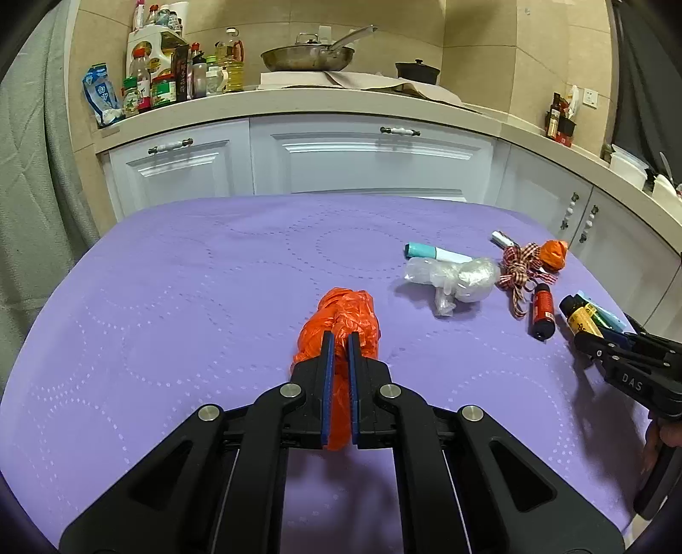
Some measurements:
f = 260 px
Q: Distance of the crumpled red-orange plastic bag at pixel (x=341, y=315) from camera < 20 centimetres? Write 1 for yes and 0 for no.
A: 1
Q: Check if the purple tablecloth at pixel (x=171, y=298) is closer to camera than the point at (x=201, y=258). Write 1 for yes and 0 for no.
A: 1
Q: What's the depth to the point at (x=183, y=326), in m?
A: That's 0.184 metres.
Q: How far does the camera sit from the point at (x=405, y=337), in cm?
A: Looks like 19.4 centimetres.
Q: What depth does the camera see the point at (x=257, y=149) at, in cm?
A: 58.0 centimetres.
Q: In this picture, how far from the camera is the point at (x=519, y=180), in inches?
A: It's roughly 27.8 inches from the lens.
